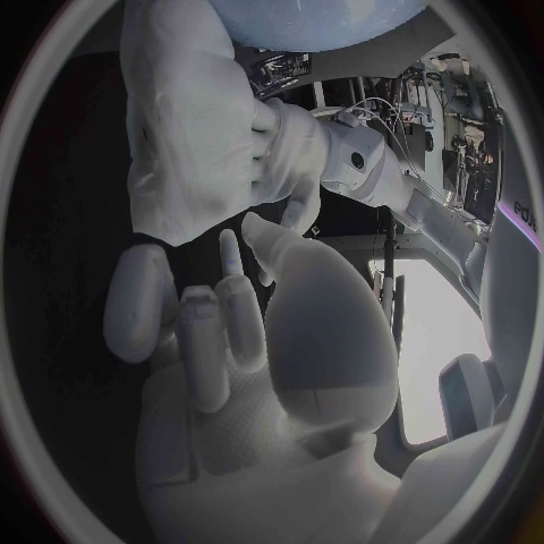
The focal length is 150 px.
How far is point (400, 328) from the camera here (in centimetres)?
38.9

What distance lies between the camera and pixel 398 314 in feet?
1.379

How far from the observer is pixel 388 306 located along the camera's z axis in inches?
18.31

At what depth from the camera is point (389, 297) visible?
0.478 meters

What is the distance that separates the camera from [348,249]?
2420 mm

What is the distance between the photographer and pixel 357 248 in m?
2.350

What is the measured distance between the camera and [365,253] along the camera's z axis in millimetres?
2211

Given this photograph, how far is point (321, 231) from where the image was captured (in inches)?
112.61
